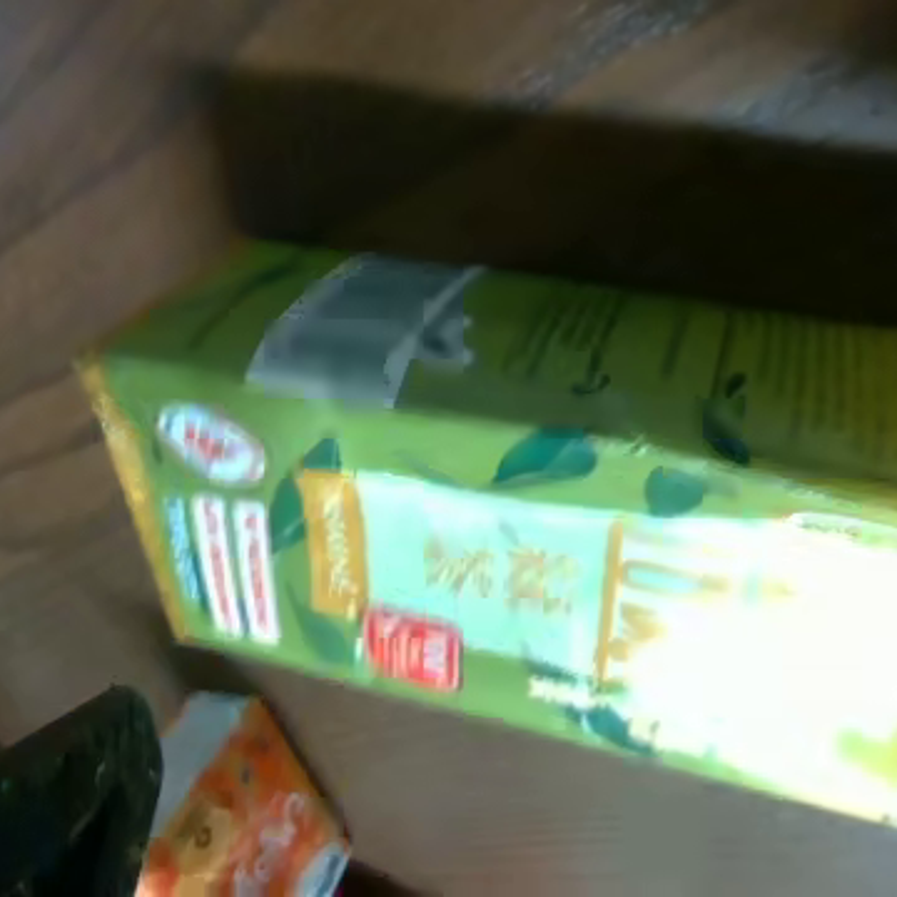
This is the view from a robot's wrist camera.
What's the distance between the gripper's fingertips and the orange packet? A rough figure will do. Spell it out.
Fourteen centimetres
